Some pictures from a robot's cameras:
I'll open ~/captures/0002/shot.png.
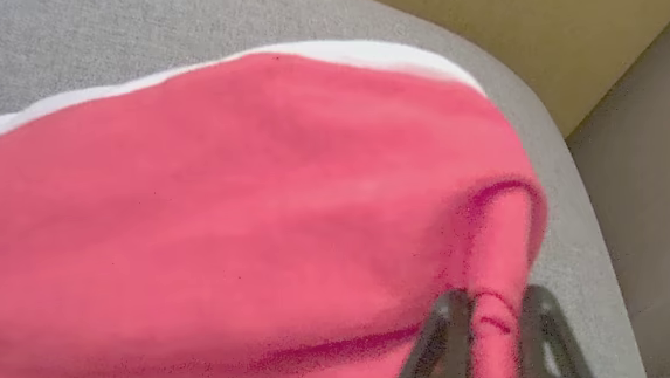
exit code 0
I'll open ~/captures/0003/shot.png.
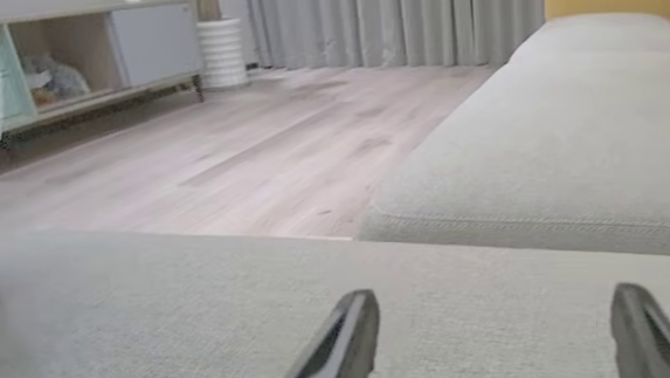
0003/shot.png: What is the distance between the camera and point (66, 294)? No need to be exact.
The camera sees point (66, 294) at a depth of 45 cm.
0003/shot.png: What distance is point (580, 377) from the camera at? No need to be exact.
The estimated depth of point (580, 377) from the camera is 25 cm.
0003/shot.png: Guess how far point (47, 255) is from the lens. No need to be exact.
Looking through the camera, point (47, 255) is about 54 cm away.
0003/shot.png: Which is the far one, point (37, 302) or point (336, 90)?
Of point (37, 302) and point (336, 90), the more distant from the viewpoint is point (336, 90).
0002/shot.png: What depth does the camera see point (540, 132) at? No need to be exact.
Relative to the camera, point (540, 132) sits at a depth of 34 cm.
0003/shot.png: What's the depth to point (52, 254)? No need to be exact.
Point (52, 254) sits 54 cm from the camera.
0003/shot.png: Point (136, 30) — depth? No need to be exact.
The camera's distance to point (136, 30) comes out to 293 cm.
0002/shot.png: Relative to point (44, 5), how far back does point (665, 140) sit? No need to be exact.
From the camera, point (665, 140) is more distant than point (44, 5) by 21 cm.
